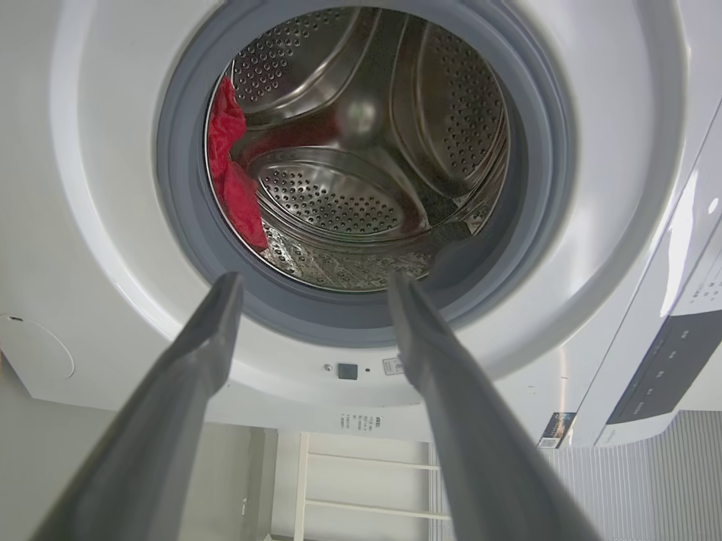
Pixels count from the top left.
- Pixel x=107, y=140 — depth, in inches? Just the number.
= 11.9
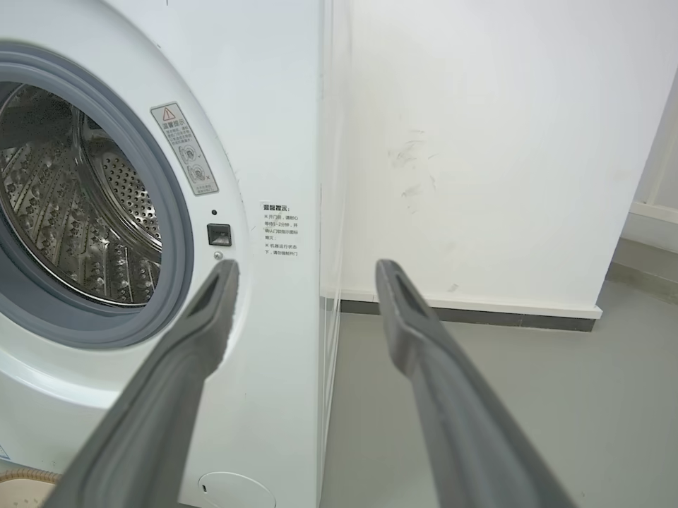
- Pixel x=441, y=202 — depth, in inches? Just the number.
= 35.1
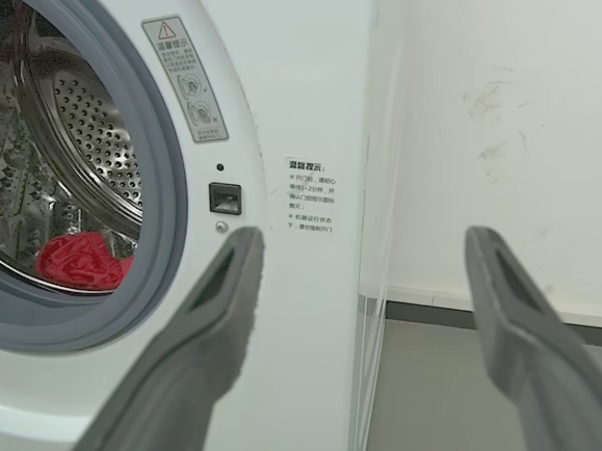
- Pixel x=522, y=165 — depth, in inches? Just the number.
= 34.2
